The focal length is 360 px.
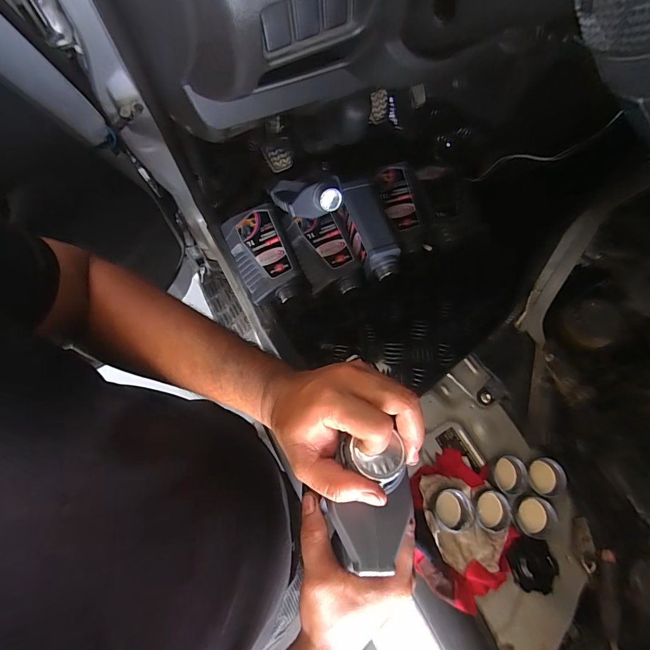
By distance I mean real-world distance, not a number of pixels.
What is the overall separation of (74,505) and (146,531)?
0.05 meters

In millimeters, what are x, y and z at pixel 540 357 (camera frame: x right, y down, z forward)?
(346, 51, 585)

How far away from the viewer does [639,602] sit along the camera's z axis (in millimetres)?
482

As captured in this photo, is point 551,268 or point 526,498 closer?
point 526,498

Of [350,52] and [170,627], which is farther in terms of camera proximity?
[350,52]

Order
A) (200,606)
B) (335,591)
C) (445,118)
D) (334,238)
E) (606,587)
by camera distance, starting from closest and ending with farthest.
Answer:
(200,606)
(335,591)
(606,587)
(334,238)
(445,118)

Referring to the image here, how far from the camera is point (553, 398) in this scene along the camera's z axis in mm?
552

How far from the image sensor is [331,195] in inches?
27.00

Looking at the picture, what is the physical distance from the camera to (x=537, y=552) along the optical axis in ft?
1.58

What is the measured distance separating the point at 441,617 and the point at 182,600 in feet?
1.21

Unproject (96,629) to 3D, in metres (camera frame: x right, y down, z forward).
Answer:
(-0.109, 0.145, 0.173)

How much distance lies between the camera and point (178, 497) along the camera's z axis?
252 mm

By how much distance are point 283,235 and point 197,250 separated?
0.34 meters

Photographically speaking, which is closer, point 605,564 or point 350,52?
point 350,52

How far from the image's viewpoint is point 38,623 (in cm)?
15.5

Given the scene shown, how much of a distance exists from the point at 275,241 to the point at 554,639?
75.0 cm

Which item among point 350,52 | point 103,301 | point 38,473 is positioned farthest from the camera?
point 350,52

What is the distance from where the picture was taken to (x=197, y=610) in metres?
0.23

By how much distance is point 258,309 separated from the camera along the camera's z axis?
78.3 cm

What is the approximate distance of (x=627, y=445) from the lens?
1.726 feet

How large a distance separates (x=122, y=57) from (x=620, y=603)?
0.97 metres

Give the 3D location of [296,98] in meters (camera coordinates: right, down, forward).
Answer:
(-0.035, -0.280, 0.450)

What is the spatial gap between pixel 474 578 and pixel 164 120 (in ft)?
2.58
